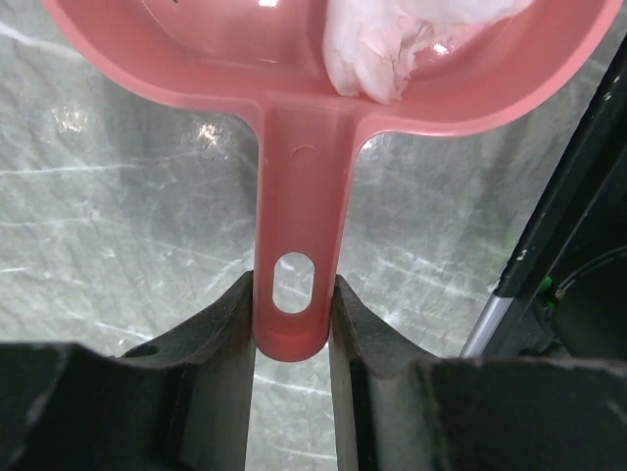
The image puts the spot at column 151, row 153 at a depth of 14 cm.
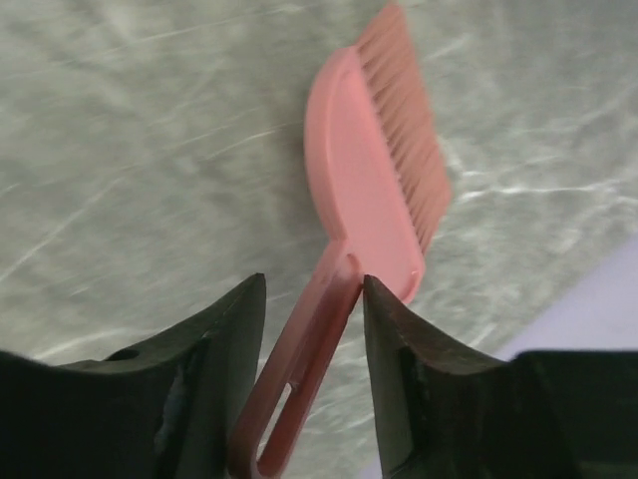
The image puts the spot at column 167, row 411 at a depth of 6 cm.
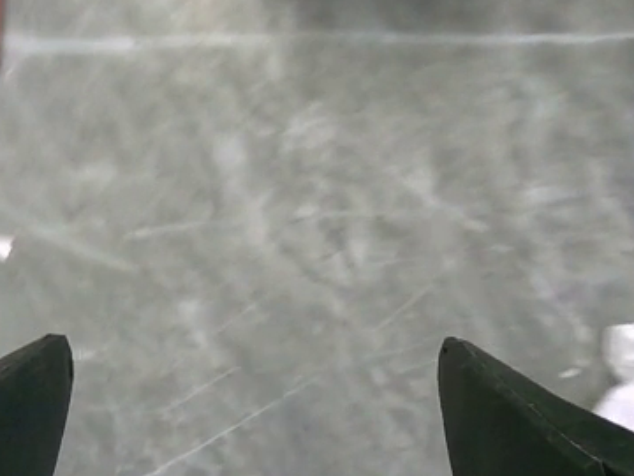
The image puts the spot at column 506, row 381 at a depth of 12 cm.
